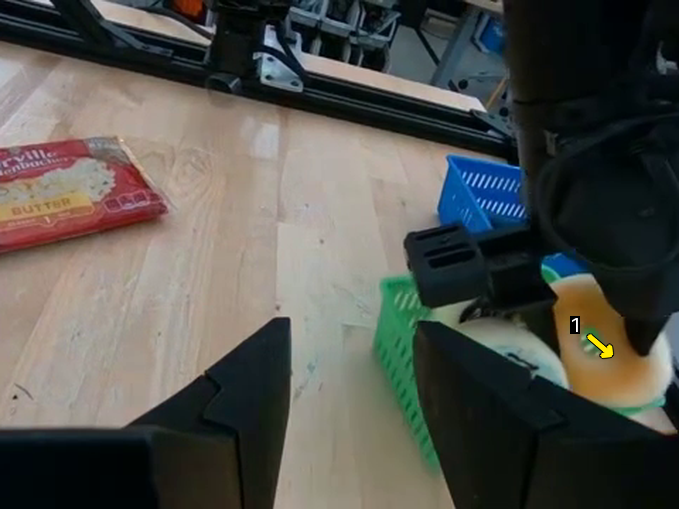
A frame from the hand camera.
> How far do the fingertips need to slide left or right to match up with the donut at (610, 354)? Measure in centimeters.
right 15.9 centimetres
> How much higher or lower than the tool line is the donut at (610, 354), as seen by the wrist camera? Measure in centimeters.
down 8.4 centimetres
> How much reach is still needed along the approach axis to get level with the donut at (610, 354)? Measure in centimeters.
12.3 centimetres
